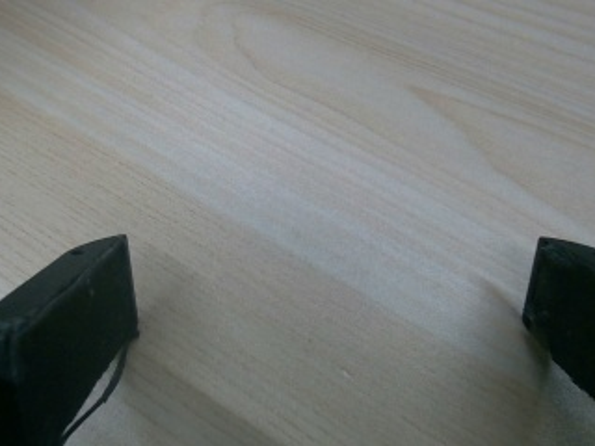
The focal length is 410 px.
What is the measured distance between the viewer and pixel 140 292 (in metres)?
0.101

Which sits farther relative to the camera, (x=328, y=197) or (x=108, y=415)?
(x=328, y=197)

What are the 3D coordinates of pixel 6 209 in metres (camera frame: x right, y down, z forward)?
(-0.082, -0.004, 0.112)

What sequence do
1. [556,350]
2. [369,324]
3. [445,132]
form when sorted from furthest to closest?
[445,132]
[369,324]
[556,350]

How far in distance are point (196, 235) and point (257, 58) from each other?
2.68 inches

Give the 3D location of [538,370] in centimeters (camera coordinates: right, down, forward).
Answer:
(5.5, 3.4, 9.3)

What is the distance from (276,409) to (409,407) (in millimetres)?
30

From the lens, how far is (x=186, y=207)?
0.112 meters

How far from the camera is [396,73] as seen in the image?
135mm

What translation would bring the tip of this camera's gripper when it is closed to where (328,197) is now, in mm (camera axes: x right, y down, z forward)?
(1, -13, 1)

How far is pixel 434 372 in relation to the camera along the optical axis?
0.093m

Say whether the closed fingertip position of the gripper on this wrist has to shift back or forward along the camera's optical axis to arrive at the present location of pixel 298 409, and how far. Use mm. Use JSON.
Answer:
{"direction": "back", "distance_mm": 23}

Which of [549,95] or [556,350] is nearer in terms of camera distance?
[556,350]

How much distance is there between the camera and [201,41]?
142mm

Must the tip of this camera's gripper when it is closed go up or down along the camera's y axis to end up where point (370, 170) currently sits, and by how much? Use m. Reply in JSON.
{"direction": "up", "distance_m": 0.022}

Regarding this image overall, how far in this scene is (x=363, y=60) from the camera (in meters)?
0.138

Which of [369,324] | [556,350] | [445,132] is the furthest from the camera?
[445,132]

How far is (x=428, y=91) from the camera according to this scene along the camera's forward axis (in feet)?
0.430

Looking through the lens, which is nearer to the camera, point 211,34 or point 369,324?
point 369,324

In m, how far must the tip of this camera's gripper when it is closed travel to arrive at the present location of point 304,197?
0.014

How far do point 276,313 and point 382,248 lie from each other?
0.106ft

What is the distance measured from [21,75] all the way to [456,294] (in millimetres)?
154

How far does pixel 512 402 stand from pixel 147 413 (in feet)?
0.265

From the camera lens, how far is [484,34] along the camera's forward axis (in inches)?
5.65

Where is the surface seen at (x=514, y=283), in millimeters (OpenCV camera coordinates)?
(55, 15, 102)

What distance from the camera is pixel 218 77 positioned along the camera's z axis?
13.4 centimetres

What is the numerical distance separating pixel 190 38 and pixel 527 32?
0.120 metres
